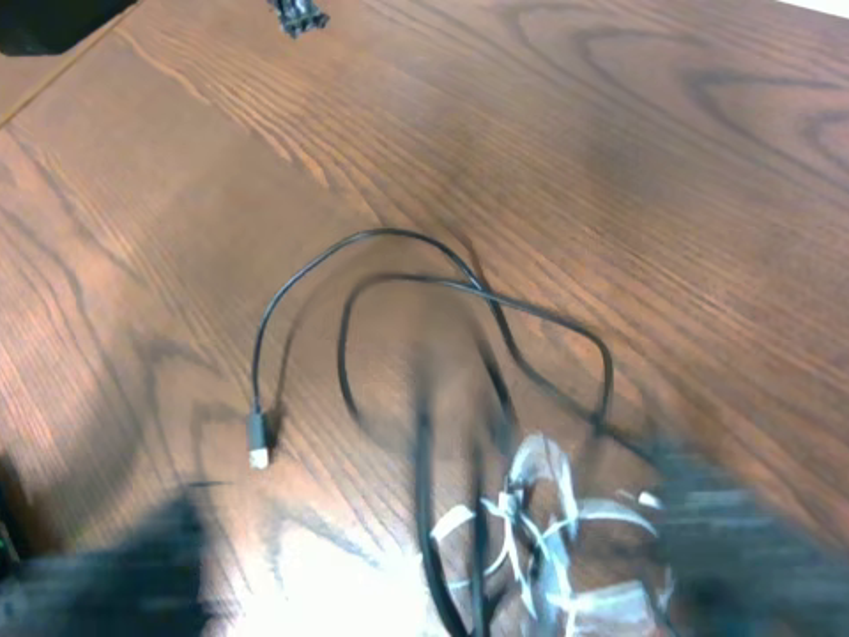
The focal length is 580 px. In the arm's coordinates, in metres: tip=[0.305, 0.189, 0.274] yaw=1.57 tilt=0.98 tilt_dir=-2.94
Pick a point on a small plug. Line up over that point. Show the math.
Small plug: pixel (257, 422)
Where the gripper would land: (547, 613)
Offset right in the picture ≈ -0.207 m
Offset up in the picture ≈ 0.133 m
Picture right, in the arm's axes = (cos(yaw), sin(yaw)) = (cos(1.57), sin(1.57)) = (0.001, 1.000)
Picture up, in the arm's axes = (-sin(yaw), cos(yaw)) = (-1.000, 0.001)
Move = offset right × picture right + offset up × picture up = -0.207 × (0.001, 1.000) + 0.133 × (-1.000, 0.001) = (-0.133, -0.207) m
Goal = tip + move = (0.305, 0.189) + (-0.133, -0.207) = (0.172, -0.018) m
Length of the move = √((-0.133)² + (-0.207)²) = 0.246 m
Lined up already (within 0.02 m)? 0.246 ≥ 0.02, so no
